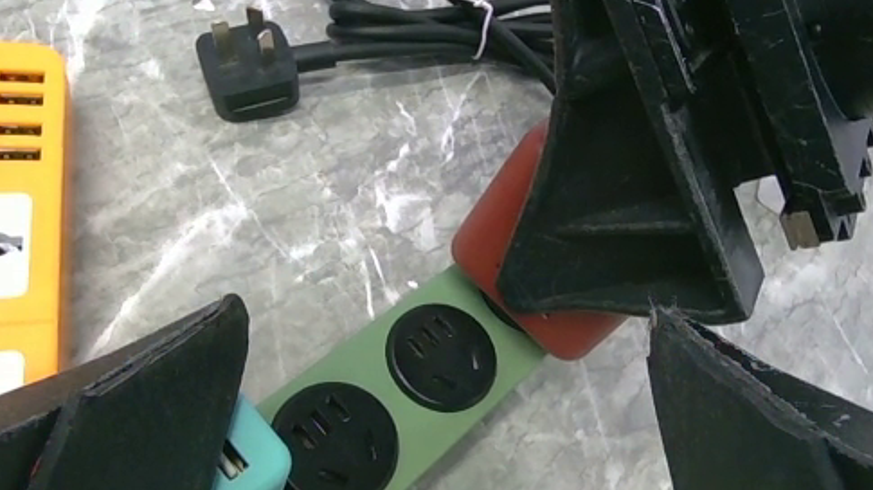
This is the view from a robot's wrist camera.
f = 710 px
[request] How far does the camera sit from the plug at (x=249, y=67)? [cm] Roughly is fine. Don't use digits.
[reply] twenty-seven centimetres
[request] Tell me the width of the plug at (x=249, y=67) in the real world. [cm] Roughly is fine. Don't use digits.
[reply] three centimetres
